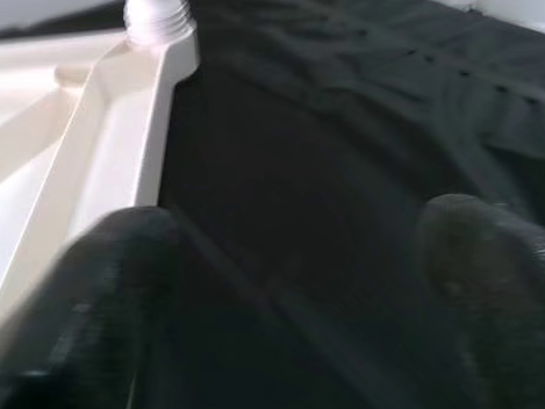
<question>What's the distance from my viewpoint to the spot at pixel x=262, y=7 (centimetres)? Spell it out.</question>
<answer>forty-seven centimetres</answer>
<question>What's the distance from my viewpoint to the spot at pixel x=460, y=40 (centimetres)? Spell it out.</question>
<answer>forty centimetres</answer>
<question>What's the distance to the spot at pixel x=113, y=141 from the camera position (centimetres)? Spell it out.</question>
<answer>twenty-eight centimetres</answer>
